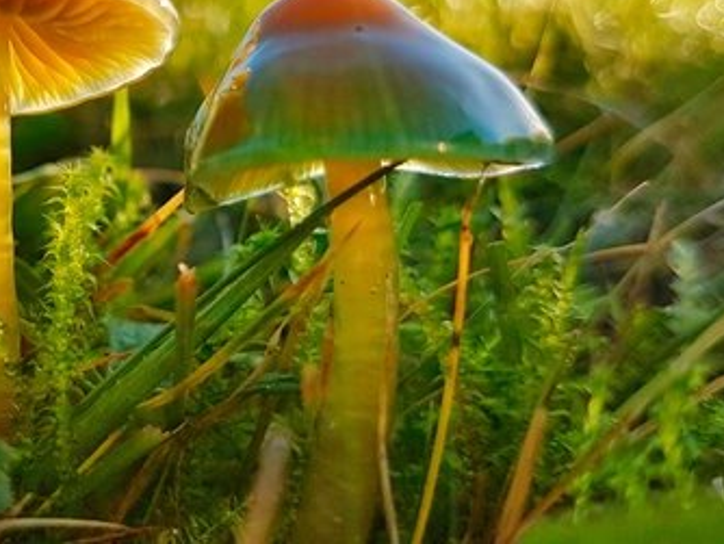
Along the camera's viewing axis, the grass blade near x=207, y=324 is 13.0 cm out.
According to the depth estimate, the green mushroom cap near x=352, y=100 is 11.5 cm from the camera.
